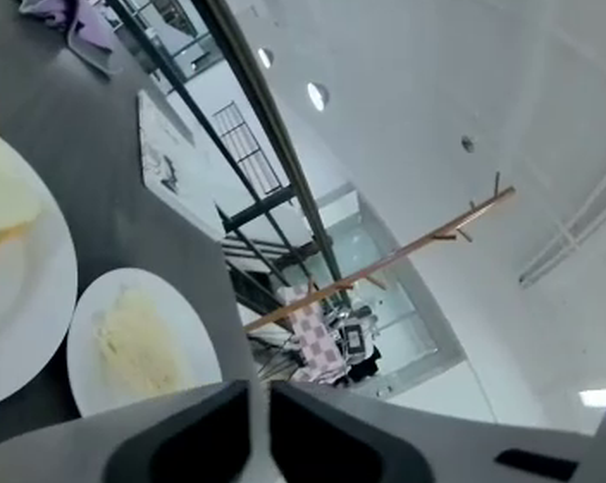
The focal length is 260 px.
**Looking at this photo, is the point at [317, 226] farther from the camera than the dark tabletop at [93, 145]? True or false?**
True

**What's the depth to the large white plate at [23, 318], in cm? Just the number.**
7.3

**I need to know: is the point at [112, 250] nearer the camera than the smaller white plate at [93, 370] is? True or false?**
False

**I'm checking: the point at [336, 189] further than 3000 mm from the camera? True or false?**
True

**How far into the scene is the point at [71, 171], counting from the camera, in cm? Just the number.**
15.7

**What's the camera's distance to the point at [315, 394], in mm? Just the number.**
87

